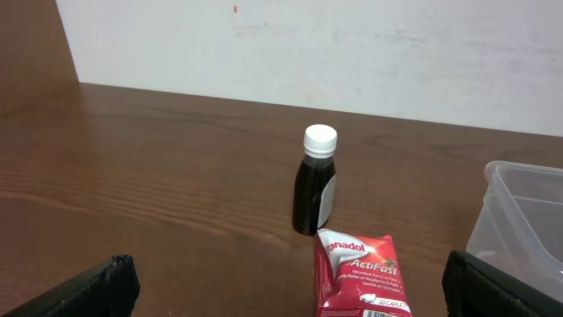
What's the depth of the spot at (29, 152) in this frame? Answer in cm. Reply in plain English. 45.5 cm.
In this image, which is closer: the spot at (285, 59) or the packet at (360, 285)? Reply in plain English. The nearer one is the packet at (360, 285).
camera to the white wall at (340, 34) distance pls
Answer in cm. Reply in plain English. Close to 54.3 cm.
